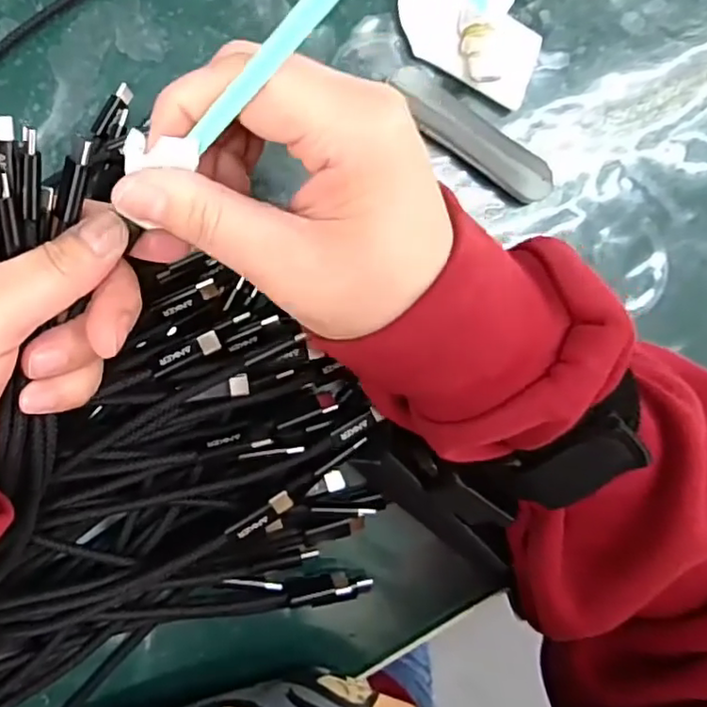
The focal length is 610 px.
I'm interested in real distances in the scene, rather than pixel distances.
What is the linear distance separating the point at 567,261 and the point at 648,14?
0.543ft

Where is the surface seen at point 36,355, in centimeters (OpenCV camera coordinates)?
(-9.6, 0.0, 17.1)

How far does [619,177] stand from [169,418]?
0.738 feet

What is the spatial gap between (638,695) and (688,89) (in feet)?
0.83

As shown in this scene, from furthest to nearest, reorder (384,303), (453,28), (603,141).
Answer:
(603,141) > (453,28) > (384,303)

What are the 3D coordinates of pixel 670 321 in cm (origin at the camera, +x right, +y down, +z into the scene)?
(13.9, -1.9, 30.7)

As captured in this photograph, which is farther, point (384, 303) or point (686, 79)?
point (686, 79)

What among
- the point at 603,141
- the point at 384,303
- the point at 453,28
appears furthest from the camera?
the point at 603,141

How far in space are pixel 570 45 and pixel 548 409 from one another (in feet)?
0.61

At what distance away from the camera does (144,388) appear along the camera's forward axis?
0.21 meters

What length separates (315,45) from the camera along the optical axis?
0.25 metres

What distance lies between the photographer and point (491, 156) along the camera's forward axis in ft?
0.88

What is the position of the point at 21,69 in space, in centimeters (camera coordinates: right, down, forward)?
(-13.8, -11.8, 21.9)

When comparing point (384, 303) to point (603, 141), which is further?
point (603, 141)

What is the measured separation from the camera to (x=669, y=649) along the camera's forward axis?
254 mm

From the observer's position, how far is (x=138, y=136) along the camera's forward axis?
151 millimetres

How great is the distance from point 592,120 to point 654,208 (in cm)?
4.9

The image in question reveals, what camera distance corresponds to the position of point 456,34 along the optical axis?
261mm

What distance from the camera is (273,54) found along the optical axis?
13.2 cm

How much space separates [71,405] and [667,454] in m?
0.19

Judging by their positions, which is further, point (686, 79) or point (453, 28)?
point (686, 79)

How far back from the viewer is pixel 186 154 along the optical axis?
155 millimetres

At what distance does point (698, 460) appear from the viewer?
8.81 inches
